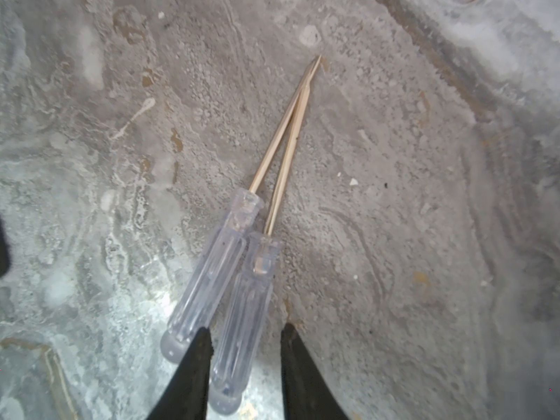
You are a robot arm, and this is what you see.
From the viewpoint of this photo, the spot at [162, 388] is 4.3 inches away.
From the viewpoint of this photo, the spot at [401, 46] is 4.8 inches away.
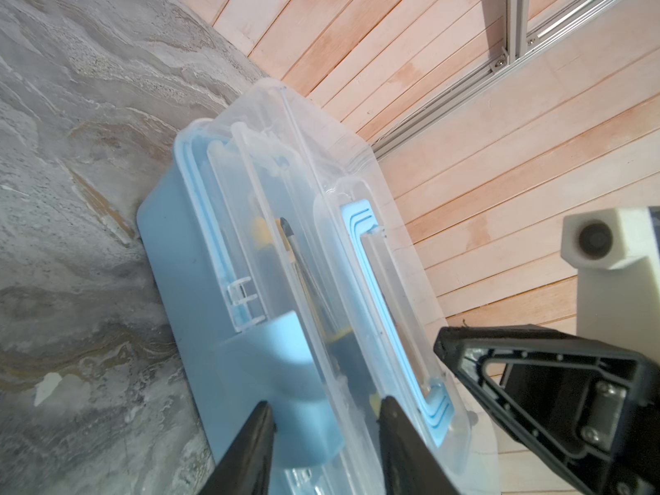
From the viewpoint of this photo, the spot at [298, 430] is 3.7 inches away.
From the viewpoint of this photo, the spot at [129, 140] is 8.0 inches away.
